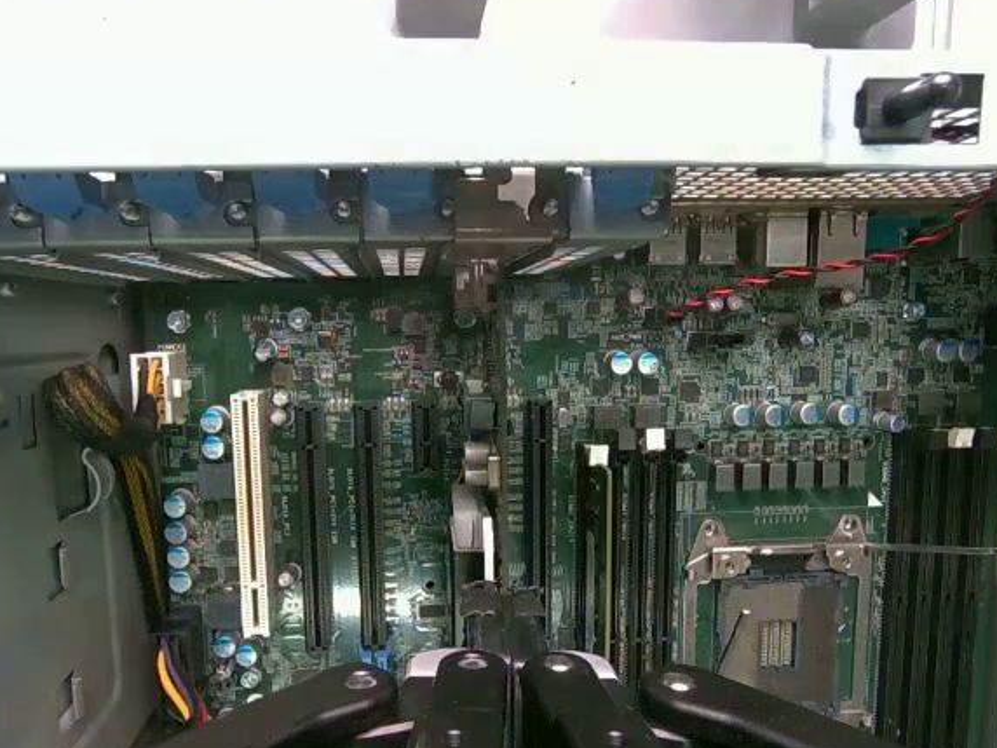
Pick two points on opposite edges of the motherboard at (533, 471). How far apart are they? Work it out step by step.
True size ~ 31.6 cm
Opposite edges: (159, 451), (986, 497)
Size in pixels = sqrt((986 - 159)**2 + (497 - 451)**2) = 828 px
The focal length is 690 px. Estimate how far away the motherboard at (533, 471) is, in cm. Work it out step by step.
Depth = focal length * true size / size in pixels = 690 * 31.6 / 828 = 26.3 cm
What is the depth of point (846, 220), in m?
0.222
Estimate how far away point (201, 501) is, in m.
0.245
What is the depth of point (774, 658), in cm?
26.7
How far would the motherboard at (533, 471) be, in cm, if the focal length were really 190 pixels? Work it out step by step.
Depth = focal length * true size / size in pixels = 190 * 31.6 / 828 = 7.3 cm
